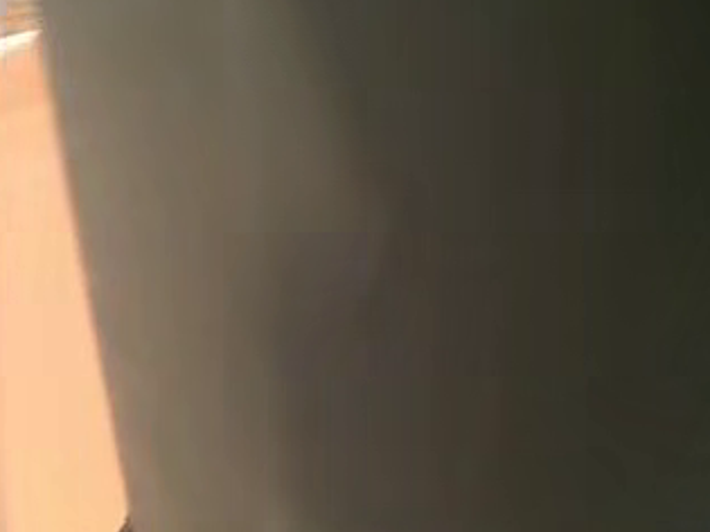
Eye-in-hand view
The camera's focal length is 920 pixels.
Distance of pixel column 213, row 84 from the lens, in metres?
Somewhere near 0.065 metres.
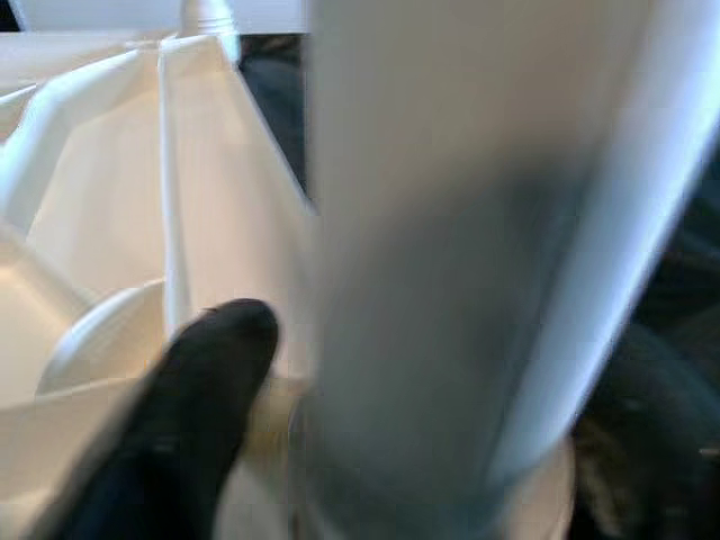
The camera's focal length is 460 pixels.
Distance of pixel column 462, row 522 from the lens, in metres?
Somewhere near 0.068 metres.
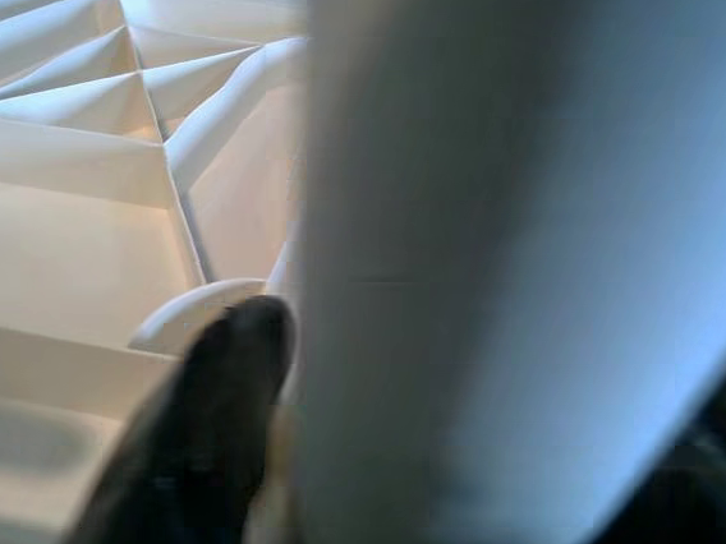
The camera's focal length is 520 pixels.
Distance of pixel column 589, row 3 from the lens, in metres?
Somewhere near 0.040 metres.
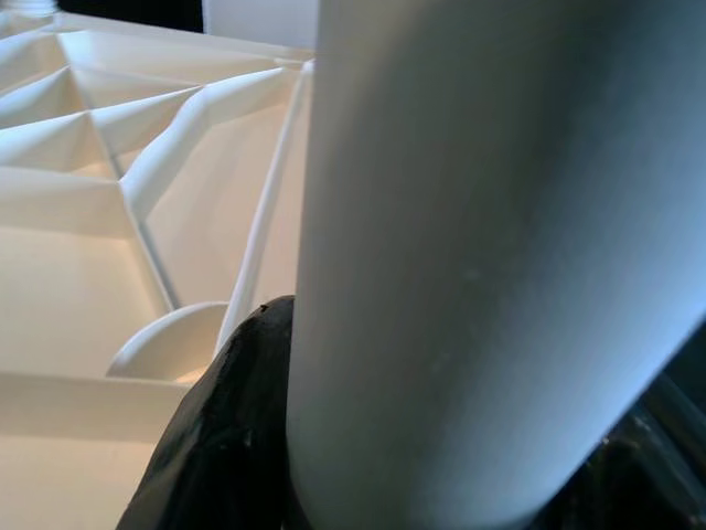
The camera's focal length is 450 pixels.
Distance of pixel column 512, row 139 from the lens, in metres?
Somewhere near 0.041 metres.
